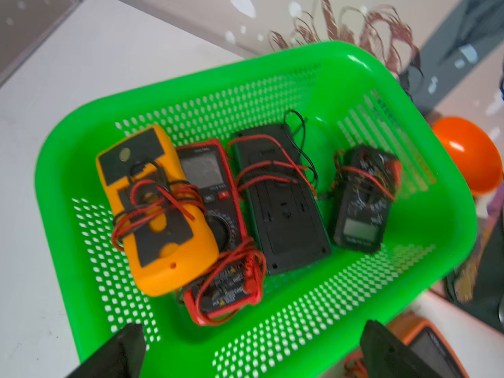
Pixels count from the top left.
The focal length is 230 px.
### Does the basket at x=455, y=214 lie on the left-hand or right-hand side of the gripper?
Right.

### By how much should the gripper move forward to bring its tips level with the basket at x=455, y=214?
Approx. 15.0 centimeters.

